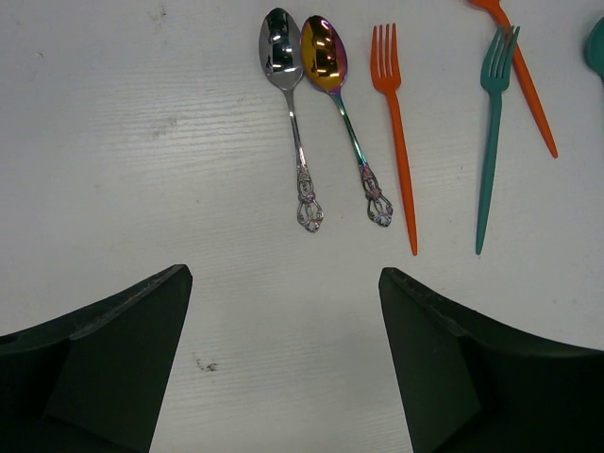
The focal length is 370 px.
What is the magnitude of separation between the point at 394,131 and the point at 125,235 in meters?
0.222

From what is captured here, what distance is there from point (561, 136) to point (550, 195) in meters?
0.049

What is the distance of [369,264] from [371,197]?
0.173 ft

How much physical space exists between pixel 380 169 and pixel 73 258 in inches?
9.66

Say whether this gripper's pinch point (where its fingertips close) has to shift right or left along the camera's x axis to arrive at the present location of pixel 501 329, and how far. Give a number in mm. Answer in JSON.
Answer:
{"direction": "right", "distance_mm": 52}

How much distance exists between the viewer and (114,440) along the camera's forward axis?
0.090 meters

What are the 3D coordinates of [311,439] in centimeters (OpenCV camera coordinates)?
(1.1, 16.6, 29.4)

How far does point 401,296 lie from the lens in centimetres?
12.0

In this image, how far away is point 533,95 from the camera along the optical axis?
0.294 metres

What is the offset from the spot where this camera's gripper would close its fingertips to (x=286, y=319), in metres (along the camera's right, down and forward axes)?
(-0.004, 0.051, 0.140)

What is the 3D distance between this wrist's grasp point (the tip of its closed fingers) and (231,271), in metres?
0.144

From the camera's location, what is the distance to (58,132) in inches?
10.71

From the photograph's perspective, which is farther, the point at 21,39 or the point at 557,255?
the point at 557,255

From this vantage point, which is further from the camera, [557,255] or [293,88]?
[557,255]

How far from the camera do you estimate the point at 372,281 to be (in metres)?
0.293

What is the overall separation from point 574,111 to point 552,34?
0.065 m

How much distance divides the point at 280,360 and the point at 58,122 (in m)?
0.247

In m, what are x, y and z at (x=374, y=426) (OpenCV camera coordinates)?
(0.062, 0.157, 0.297)

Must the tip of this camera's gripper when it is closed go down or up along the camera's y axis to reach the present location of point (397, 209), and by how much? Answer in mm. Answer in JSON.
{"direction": "up", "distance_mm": 35}

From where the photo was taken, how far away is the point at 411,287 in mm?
116

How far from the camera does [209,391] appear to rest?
0.287 metres

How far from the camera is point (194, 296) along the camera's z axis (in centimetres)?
28.4

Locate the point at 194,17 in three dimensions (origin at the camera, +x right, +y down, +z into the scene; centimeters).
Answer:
(-7.8, -16.2, 27.6)

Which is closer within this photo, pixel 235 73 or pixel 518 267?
pixel 235 73

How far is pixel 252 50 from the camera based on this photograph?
0.280 metres
